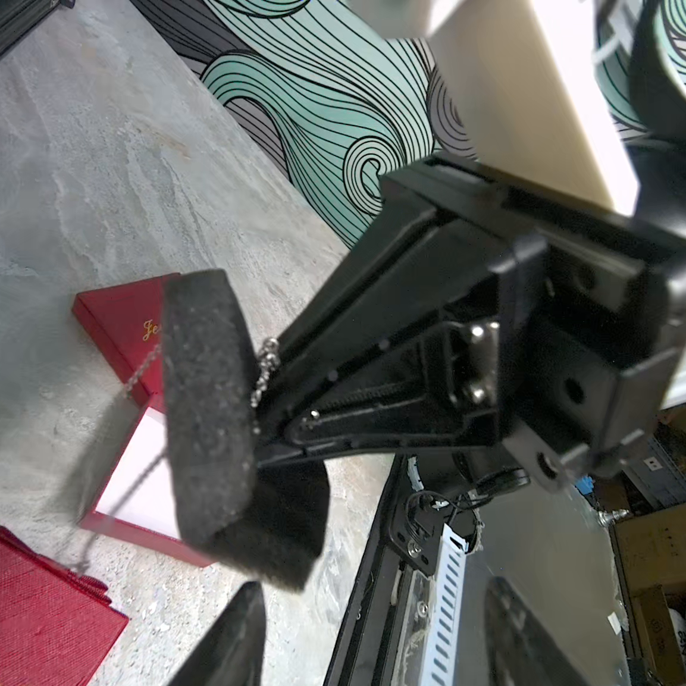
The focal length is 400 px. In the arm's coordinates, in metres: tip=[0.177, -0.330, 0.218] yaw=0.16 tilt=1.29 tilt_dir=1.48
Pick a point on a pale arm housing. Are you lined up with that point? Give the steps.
Pale arm housing: at (539, 112)
Where the gripper would land if lowered vertically: (115, 677)
Offset right in the image: about -0.020 m, ignoring height (the point only appears right of the landing spot because of the viewpoint)
Offset up in the image: about 0.072 m
Image right, in the arm's axes = (cos(yaw), sin(yaw)) = (cos(0.16), sin(0.16)) = (0.987, 0.159)
Image up, in the arm's axes = (-sin(yaw), cos(yaw)) = (-0.159, 0.987)
Move = offset right * image right + offset up * image up = -0.020 * (0.987, 0.159) + 0.072 * (-0.159, 0.987) = (-0.031, 0.068) m
Target = tip + move = (0.177, -0.330) + (-0.031, 0.068) = (0.146, -0.262) m
Length of the move = sqrt((-0.031)^2 + 0.068^2) = 0.075 m
Lined up (within 0.02 m)? 0.075 >= 0.02, so no
